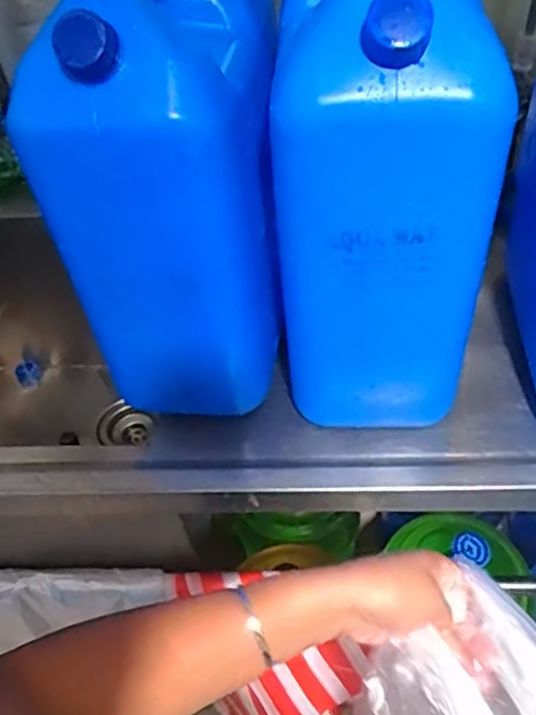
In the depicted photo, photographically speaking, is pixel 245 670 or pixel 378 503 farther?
pixel 378 503

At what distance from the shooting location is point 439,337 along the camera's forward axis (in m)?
0.555

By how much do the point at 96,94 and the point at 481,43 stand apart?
25.3 cm

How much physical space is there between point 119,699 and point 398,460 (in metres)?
0.364

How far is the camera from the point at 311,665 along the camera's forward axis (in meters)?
0.949

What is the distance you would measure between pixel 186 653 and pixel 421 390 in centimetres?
33.6

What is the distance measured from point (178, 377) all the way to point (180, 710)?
33.8cm

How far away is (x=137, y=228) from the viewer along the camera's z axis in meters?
0.552

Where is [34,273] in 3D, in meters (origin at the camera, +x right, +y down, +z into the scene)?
(-0.474, -0.171, 1.292)

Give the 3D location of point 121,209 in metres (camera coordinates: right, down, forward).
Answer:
(-0.122, -0.124, 0.528)

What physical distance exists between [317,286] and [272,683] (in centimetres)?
69.8

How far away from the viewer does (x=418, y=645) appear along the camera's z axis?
44.0cm

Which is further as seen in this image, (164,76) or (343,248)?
(343,248)

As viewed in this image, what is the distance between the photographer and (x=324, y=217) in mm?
468

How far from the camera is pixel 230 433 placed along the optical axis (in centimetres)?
69.4

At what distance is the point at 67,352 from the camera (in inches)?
60.66

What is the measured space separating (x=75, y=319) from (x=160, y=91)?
109.8 cm

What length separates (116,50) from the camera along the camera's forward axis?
1.388 feet

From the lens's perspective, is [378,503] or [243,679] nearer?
[243,679]

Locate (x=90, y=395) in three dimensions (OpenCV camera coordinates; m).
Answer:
(-0.386, 0.082, 1.388)

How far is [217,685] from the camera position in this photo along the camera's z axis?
1.336ft

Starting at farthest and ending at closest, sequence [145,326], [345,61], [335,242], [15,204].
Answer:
[15,204], [145,326], [335,242], [345,61]

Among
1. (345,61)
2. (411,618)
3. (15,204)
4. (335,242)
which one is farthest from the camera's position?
(15,204)
